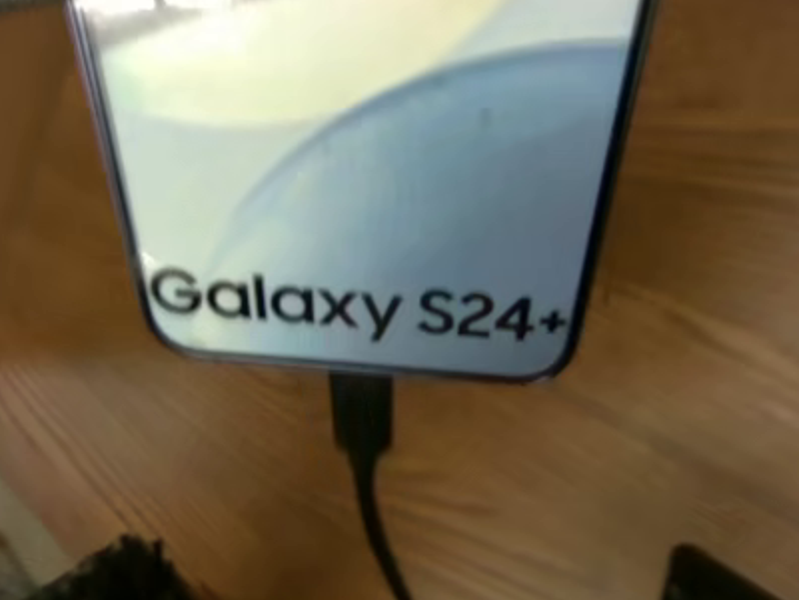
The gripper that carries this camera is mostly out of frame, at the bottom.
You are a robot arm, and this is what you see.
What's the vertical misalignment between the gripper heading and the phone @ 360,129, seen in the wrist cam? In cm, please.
up: 6.1
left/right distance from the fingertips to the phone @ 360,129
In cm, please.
left: 0.8
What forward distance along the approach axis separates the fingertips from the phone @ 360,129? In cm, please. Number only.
1.6
